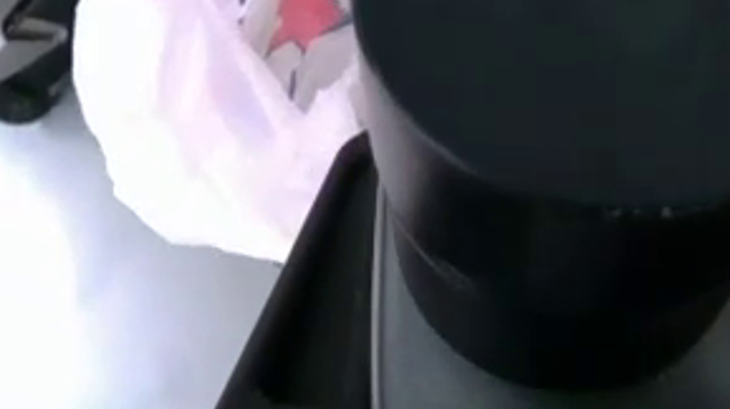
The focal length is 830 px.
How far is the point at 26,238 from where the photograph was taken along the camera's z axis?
6.630 ft

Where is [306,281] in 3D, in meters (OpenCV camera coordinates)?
(-0.006, 0.009, 0.094)

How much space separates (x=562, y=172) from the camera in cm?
4.3

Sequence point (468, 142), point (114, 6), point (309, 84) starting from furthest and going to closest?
point (309, 84) > point (114, 6) > point (468, 142)

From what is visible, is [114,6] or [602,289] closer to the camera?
[602,289]

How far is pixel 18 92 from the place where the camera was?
6.694 ft

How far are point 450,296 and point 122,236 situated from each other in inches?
70.32

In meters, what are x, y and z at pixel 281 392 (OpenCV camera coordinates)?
(-0.008, 0.019, 0.086)

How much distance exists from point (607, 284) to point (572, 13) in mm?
16

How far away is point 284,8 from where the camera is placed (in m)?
0.433

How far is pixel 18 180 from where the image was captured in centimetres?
212.9

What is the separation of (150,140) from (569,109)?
11.44 inches

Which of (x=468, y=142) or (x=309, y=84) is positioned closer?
(x=468, y=142)

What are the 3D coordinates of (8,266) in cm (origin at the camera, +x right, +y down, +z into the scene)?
(-82.5, 14.4, 203.4)

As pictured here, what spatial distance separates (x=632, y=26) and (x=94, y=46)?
0.294m

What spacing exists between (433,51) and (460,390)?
0.114 feet

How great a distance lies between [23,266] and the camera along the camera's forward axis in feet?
6.534

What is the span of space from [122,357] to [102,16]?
1.442 metres

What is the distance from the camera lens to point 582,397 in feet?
0.227

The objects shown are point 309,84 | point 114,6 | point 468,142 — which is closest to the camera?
point 468,142

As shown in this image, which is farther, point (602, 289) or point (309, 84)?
point (309, 84)

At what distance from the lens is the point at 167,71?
1.091 feet

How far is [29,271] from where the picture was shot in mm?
1968
